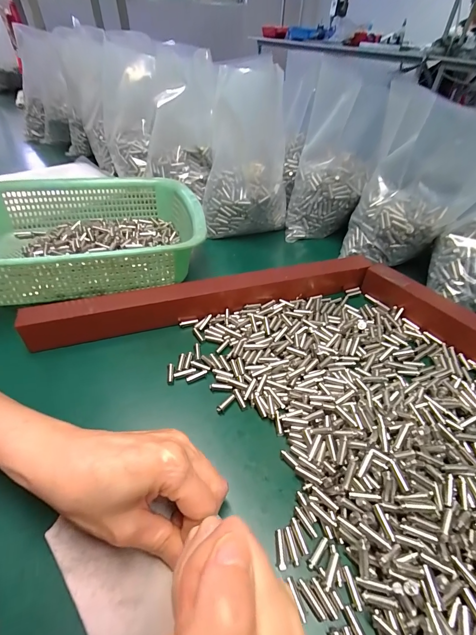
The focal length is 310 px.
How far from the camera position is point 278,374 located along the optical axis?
0.974 feet

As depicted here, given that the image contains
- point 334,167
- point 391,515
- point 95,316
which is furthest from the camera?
point 334,167

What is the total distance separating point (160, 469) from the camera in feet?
0.57

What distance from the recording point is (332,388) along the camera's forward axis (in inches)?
11.18

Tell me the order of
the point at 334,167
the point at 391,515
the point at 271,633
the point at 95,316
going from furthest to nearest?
the point at 334,167, the point at 95,316, the point at 391,515, the point at 271,633

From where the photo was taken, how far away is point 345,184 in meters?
0.45

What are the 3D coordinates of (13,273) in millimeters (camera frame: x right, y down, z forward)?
(-224, -44, 310)

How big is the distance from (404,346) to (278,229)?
27.9cm

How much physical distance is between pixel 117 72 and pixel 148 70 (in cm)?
9.7

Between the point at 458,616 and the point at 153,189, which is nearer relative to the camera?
the point at 458,616

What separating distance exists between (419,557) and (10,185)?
1.902ft

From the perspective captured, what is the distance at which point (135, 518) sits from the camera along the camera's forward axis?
176 mm

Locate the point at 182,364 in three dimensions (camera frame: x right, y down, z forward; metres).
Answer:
(-0.056, 0.047, 0.310)

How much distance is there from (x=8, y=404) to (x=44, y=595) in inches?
4.60

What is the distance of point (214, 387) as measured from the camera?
29.0 centimetres

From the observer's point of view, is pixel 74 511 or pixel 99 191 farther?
pixel 99 191

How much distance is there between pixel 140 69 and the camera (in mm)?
549

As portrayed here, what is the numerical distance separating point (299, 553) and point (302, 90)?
1.852ft

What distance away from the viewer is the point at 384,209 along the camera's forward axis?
0.40 metres

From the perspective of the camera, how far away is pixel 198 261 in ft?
1.71

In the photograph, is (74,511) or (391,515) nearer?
(74,511)

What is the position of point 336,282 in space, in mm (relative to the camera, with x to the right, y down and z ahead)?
(127, -45, 401)

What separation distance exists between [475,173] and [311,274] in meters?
0.21
